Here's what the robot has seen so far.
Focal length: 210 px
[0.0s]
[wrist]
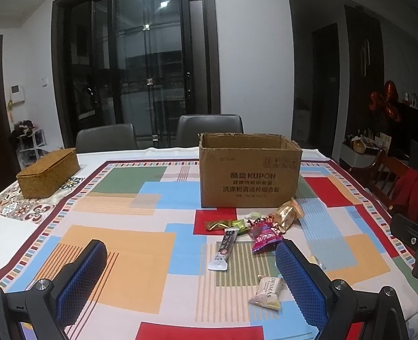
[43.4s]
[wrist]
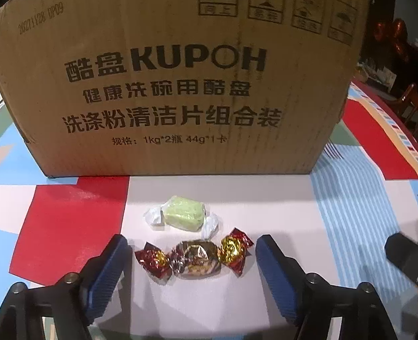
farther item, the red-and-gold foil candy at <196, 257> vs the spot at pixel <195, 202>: The spot at pixel <195, 202>
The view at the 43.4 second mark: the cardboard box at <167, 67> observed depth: 8.9 cm
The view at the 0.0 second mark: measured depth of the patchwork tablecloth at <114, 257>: 33.9 cm
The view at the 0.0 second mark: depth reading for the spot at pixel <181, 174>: 67.9 cm
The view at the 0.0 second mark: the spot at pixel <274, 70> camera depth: 140.1 cm
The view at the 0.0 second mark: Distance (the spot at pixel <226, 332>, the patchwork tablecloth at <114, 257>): 25.0 cm
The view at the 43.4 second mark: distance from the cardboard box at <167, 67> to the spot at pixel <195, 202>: 8.2 cm
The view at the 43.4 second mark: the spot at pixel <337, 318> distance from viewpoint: 8.5 cm
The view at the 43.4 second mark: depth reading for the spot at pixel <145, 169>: 14.3 cm
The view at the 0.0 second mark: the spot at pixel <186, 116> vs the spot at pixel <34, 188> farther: The spot at pixel <186, 116>
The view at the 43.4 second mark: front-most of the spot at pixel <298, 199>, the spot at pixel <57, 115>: The spot at pixel <57, 115>
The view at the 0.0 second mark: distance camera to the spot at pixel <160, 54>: 148.6 cm
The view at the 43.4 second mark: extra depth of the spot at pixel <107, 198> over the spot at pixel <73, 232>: 2.0 cm
